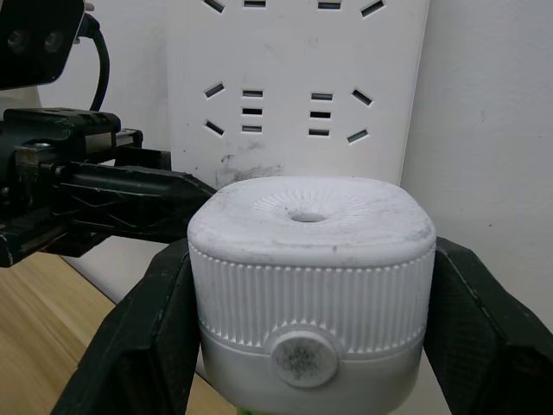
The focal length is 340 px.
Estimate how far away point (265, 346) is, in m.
0.07
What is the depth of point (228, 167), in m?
0.12
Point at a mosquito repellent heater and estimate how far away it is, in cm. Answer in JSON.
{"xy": [310, 258], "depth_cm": 6.1}
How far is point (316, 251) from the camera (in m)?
0.06
